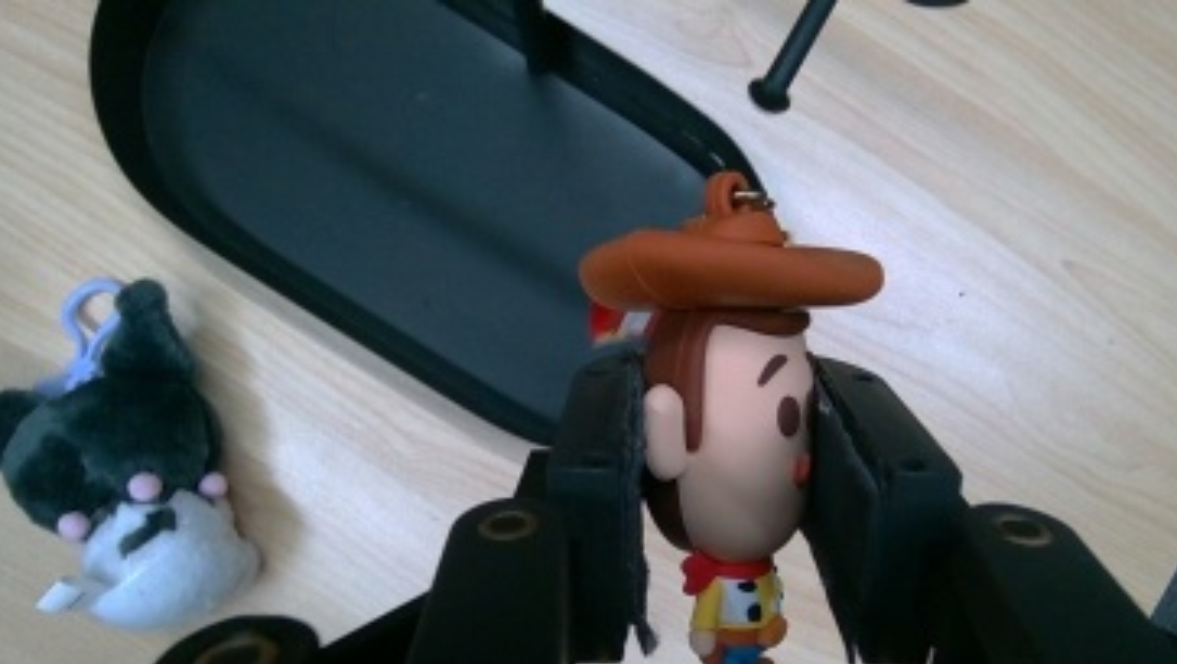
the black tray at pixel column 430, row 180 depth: 308 millimetres
